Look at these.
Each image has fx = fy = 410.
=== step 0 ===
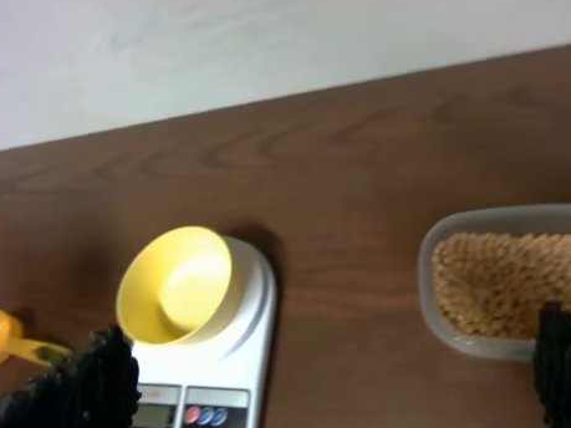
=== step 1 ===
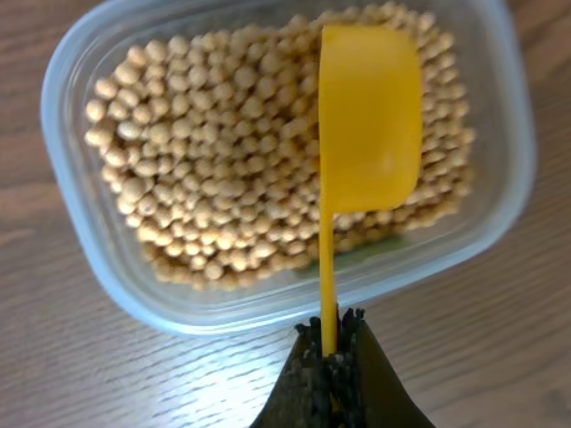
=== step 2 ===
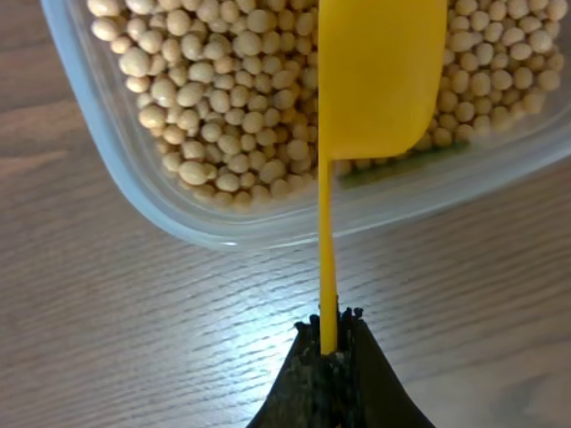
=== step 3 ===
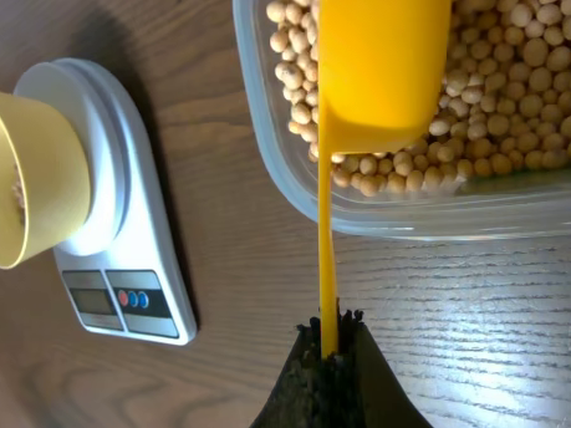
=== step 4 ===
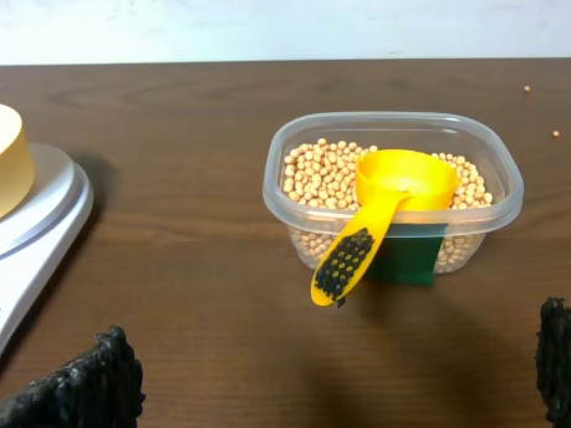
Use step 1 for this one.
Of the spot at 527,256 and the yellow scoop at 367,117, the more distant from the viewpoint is the spot at 527,256.
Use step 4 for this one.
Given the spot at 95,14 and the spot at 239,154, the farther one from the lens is the spot at 95,14.
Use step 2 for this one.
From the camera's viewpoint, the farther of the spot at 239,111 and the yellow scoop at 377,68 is the spot at 239,111.
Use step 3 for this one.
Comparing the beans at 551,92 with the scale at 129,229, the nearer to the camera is the beans.
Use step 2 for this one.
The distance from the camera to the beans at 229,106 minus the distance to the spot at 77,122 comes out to -6.1 centimetres.
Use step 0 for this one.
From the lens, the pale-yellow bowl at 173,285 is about 43.9 centimetres away.
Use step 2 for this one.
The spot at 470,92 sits 13.3 centimetres from the camera.
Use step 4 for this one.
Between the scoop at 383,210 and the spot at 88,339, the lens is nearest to the scoop at 383,210.
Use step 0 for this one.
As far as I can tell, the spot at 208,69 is 60.1 centimetres from the camera.
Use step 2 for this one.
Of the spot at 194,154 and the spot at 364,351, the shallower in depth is the spot at 364,351.
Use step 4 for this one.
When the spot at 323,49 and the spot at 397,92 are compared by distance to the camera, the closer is the spot at 397,92.
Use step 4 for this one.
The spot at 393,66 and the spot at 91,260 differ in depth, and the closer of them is the spot at 91,260.
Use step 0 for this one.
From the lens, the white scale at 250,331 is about 39.4 centimetres away.
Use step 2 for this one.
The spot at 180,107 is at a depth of 12.6 centimetres.
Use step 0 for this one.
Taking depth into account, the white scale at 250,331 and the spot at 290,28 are 38.2 centimetres apart.
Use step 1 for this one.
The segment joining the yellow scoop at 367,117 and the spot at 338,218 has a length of 5.8 centimetres.
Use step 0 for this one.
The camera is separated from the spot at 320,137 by 54.9 centimetres.
